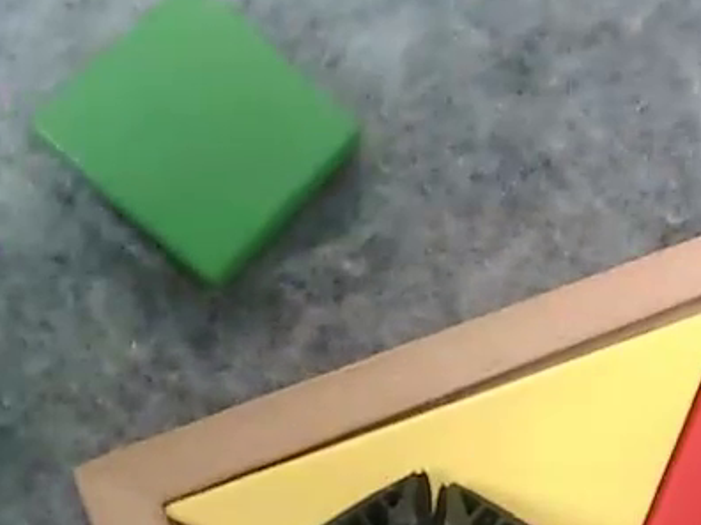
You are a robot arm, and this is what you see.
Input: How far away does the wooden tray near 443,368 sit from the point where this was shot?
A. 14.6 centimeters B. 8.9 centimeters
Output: A
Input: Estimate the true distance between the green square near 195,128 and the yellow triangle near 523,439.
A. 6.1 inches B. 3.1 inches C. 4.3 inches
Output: B
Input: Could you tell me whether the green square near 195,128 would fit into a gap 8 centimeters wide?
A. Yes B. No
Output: A
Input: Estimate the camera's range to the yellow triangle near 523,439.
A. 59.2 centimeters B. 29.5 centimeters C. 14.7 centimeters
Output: C
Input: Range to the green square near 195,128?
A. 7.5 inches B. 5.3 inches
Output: B
